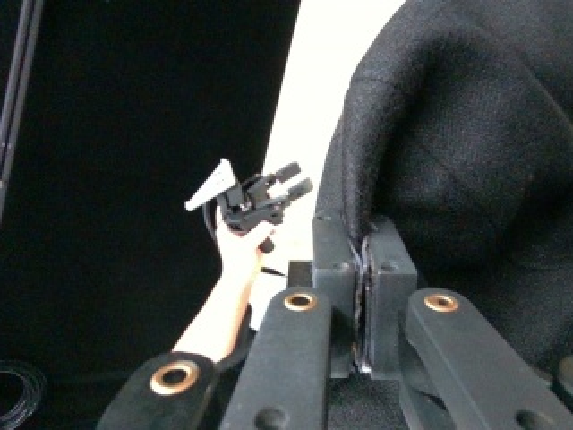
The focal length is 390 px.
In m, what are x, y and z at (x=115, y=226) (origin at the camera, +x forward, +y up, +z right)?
(1.348, -0.039, -0.570)

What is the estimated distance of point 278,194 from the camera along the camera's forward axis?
613mm

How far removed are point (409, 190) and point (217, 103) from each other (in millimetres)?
1356

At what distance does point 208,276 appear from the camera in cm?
158.5

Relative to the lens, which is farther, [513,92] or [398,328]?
[513,92]

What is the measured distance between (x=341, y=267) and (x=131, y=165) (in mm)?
1350

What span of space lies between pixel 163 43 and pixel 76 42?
24.4cm

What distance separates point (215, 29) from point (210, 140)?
0.371 m

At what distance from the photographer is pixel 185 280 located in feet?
5.051

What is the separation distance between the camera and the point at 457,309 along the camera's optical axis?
0.226 ft

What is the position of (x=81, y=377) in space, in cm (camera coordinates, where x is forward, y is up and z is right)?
(144.8, -58.3, -73.3)

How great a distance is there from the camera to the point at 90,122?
1.219 meters

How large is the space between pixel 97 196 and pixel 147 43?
505mm

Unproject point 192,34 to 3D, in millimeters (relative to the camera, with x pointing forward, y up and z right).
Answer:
(1292, 589, -304)

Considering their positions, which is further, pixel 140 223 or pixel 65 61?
pixel 140 223

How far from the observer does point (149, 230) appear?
1410mm

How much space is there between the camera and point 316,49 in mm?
714

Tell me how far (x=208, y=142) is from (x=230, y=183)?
92.3 centimetres

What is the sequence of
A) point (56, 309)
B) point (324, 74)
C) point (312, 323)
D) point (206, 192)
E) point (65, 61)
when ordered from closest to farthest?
1. point (312, 323)
2. point (206, 192)
3. point (324, 74)
4. point (65, 61)
5. point (56, 309)

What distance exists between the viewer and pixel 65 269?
1307 mm

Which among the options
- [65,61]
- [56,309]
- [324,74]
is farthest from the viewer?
[56,309]

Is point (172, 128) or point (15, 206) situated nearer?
point (15, 206)

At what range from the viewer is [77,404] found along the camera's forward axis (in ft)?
4.645
